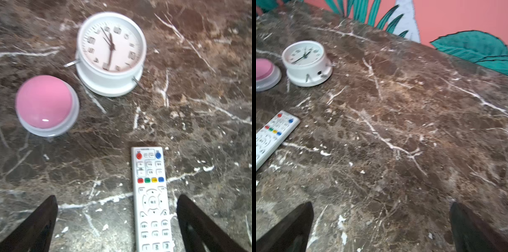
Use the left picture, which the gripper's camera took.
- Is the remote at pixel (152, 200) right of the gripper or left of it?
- right
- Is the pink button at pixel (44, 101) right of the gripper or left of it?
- left
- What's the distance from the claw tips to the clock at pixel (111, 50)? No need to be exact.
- 192 millimetres
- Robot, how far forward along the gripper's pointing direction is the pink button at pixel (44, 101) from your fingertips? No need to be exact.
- 122 millimetres
